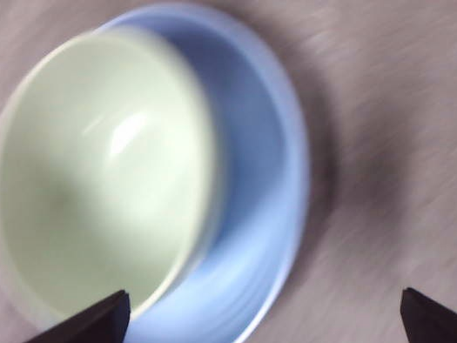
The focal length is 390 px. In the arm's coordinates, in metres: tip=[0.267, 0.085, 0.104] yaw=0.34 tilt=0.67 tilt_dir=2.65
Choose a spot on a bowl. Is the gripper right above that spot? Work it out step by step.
Bowl: pixel (94, 174)
Where the gripper would land: (343, 284)
Gap right in the image ≈ -0.148 m
Gap up in the image ≈ 0.062 m
Image right, in the arm's axes = (cos(yaw), sin(yaw)) = (cos(0.34), sin(0.34)) = (0.943, 0.333)
Image up, in the arm's axes = (-sin(yaw), cos(yaw)) = (-0.333, 0.943)
Move = gap right × image right + gap up × image up = -0.148 × (0.943, 0.333) + 0.062 × (-0.333, 0.943) = (-0.160, 0.009) m
Goal = tip + move = (0.267, 0.085) + (-0.160, 0.009) = (0.107, 0.094) m
Distance to move = √((-0.160)² + 0.009²) = 0.160 m
Lined up (within 0.02 m)? 0.160 ≥ 0.02, so no
